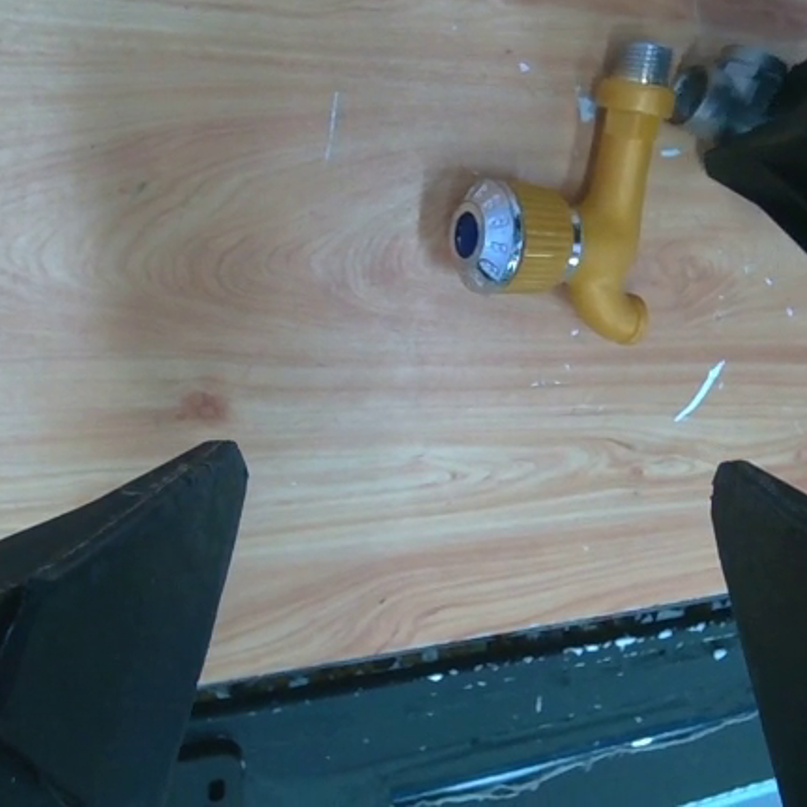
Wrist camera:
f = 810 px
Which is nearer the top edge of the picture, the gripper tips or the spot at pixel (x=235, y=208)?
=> The spot at pixel (x=235, y=208) is closer to the top edge than the gripper tips.
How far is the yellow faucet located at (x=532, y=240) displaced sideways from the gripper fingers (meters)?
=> For the yellow faucet located at (x=532, y=240): 0.016 m to the right.
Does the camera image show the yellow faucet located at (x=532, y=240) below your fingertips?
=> No.
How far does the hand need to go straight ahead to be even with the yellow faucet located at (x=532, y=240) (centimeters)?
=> 11.8 cm forward.
